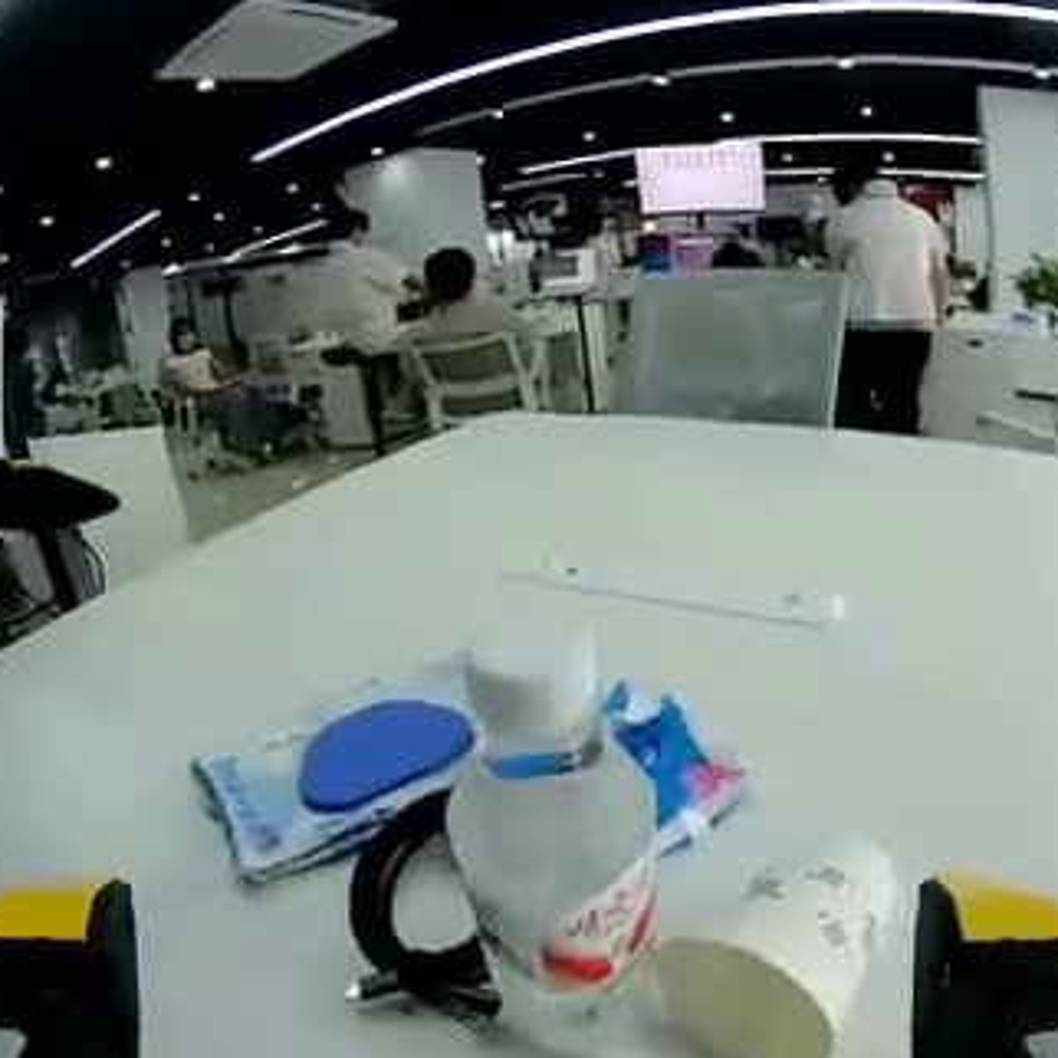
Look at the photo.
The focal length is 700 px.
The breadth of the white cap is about 31 mm.
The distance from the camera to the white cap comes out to 165 mm.
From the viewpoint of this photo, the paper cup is 193 mm away.
